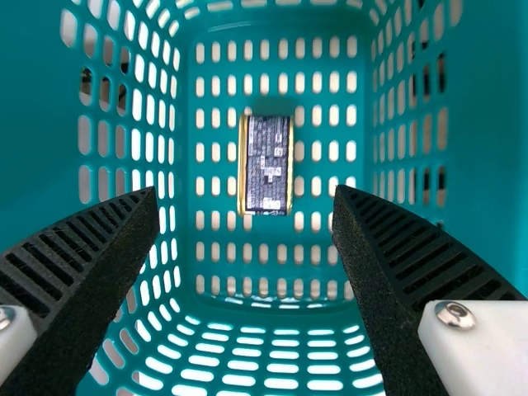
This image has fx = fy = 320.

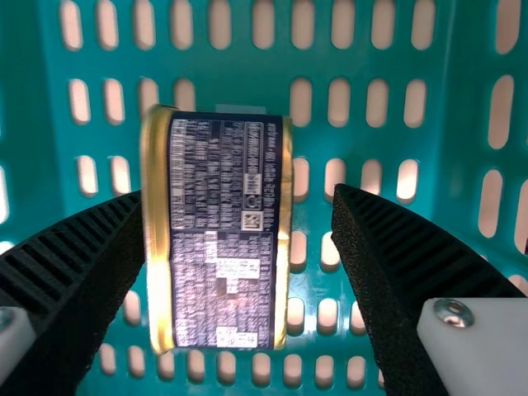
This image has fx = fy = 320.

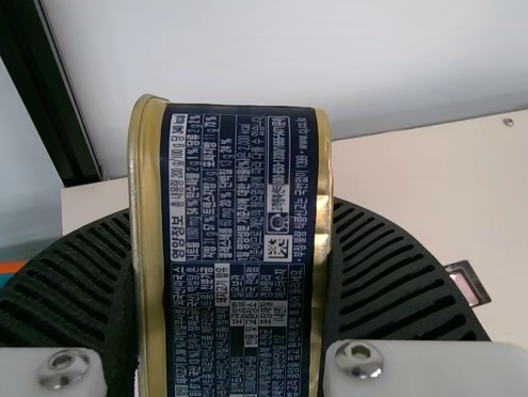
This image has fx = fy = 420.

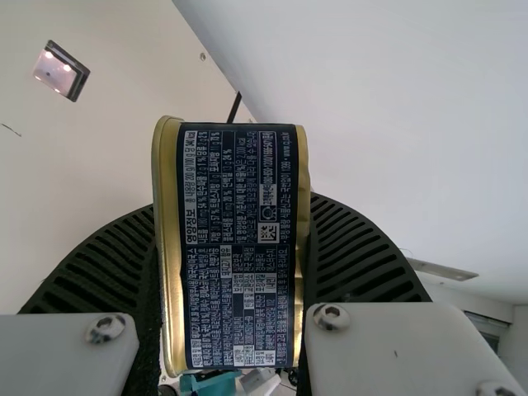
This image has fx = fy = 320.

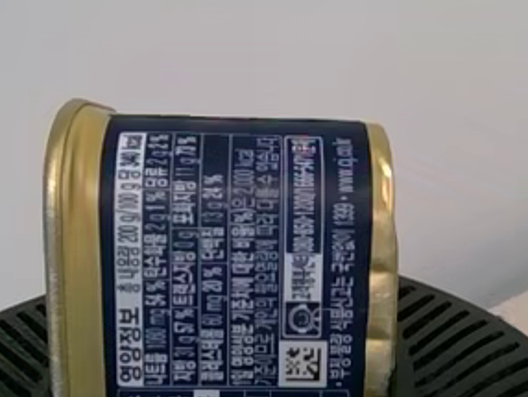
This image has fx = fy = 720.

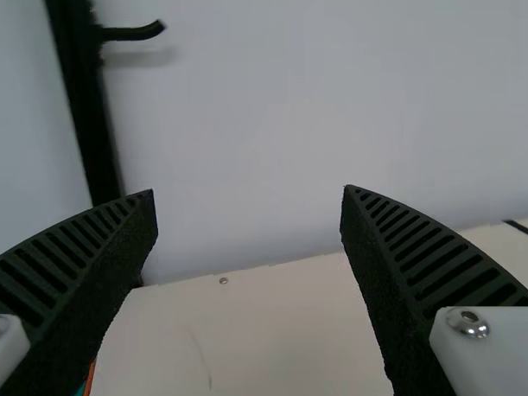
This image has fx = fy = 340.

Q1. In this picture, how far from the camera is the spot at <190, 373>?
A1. 15.6 inches

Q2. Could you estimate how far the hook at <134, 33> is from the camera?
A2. 18.1 inches

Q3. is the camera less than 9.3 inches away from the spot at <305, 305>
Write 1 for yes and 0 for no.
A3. 0

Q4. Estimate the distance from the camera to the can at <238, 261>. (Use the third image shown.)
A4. 3.9 inches

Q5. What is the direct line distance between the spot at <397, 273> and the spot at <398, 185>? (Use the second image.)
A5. 3.6 inches

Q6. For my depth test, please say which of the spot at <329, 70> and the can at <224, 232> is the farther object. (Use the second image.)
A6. the spot at <329, 70>

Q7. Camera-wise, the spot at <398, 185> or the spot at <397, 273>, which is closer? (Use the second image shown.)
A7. the spot at <397, 273>

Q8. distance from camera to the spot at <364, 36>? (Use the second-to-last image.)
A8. 20.8 inches

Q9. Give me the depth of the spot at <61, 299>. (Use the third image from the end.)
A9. 3.1 inches

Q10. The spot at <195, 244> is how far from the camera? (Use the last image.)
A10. 23.4 inches

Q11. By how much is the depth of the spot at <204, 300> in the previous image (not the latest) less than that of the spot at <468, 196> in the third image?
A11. 16.7 inches

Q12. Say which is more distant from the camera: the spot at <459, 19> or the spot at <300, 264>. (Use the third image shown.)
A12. the spot at <459, 19>

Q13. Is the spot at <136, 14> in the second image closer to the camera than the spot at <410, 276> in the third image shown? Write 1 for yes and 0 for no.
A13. 0

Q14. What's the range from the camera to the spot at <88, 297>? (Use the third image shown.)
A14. 3.5 inches

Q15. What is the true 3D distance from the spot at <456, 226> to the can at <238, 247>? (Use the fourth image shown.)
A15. 53.8 inches

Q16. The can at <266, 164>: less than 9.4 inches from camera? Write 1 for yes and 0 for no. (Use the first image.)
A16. 0

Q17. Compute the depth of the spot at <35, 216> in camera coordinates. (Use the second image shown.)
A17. 6.2 inches

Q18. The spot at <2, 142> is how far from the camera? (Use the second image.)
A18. 5.4 inches

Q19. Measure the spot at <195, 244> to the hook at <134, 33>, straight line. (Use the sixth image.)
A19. 13.4 inches

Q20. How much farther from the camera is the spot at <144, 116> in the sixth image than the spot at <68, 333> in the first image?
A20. 17.2 inches

